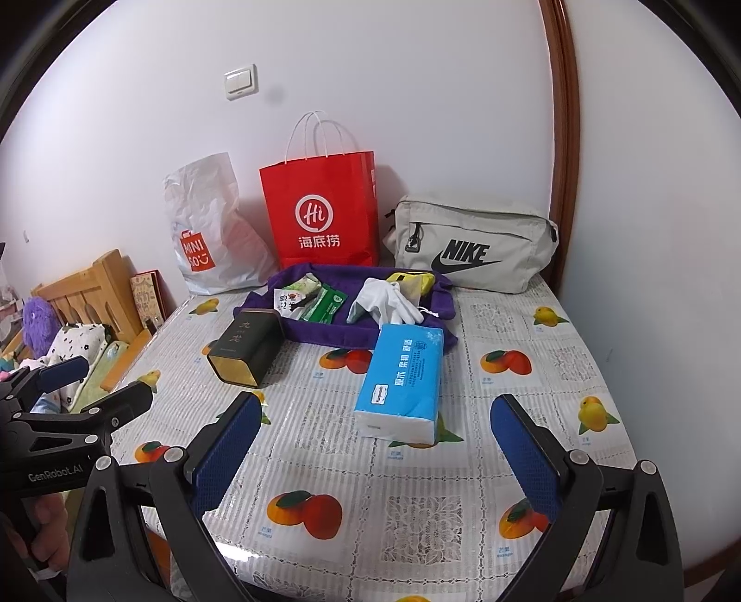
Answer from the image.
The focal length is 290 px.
Taking image rows numbered from the top, is the row of the green packet at pixel column 323, row 308 minus the row of the blue tissue pack negative or positive?
Answer:
negative
If a report wrongly lists one of the blue tissue pack or the grey Nike pouch as the smaller, which one does it list?
Answer:
the grey Nike pouch
If the camera fired its flash, would the blue tissue pack catch less of that light than the green packet at pixel column 323, row 308?
Answer:
no
With the gripper at the image centre, which of its sides is less likely to bump the grey Nike pouch, left or right?
Answer:
left
Looking from the bottom of the picture upward, is the blue tissue pack seen later than the grey Nike pouch?
Answer:
no
If sunlight bounced off a mirror at the grey Nike pouch and landed on the green packet at pixel column 323, row 308, which way in the frame would the reflected light travel, left or right?
Answer:
left
